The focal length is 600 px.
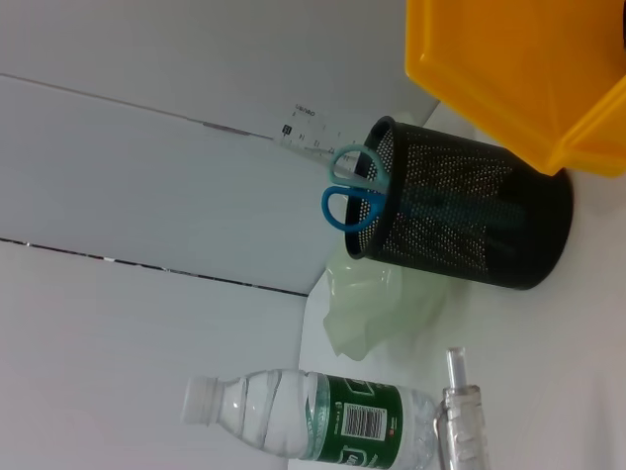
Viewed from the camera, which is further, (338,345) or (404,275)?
(338,345)

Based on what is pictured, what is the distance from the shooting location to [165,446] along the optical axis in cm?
85.3

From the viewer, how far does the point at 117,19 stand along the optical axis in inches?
20.13

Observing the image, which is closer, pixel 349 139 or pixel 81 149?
pixel 349 139

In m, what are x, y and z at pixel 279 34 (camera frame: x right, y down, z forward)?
(-0.028, -0.170, 0.509)

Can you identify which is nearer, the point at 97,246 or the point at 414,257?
the point at 414,257

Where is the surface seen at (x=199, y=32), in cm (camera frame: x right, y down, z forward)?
(-9.7, -17.3, 51.5)

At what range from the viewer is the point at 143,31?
0.520 meters

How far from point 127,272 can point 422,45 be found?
0.781 meters

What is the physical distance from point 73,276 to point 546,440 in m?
0.779

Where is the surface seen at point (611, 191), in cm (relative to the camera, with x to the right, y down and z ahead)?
(14.6, -2.1, 29.5)

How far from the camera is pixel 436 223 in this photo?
12.41 inches

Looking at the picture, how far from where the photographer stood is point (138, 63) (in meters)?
0.555

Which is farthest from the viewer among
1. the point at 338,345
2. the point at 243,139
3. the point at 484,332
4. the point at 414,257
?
the point at 243,139

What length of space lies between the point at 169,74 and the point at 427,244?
34.7 centimetres

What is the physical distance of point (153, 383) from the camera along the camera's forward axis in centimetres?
88.3

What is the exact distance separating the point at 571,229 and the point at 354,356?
207 mm

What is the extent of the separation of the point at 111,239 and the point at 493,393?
662mm

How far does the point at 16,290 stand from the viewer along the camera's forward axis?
0.887 m

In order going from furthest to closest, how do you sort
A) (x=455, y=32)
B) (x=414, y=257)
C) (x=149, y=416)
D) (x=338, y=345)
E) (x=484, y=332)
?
(x=149, y=416) → (x=338, y=345) → (x=484, y=332) → (x=414, y=257) → (x=455, y=32)

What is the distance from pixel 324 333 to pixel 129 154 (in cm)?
34.8

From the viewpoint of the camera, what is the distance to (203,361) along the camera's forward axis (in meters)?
0.915

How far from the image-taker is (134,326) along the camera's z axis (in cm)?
91.0
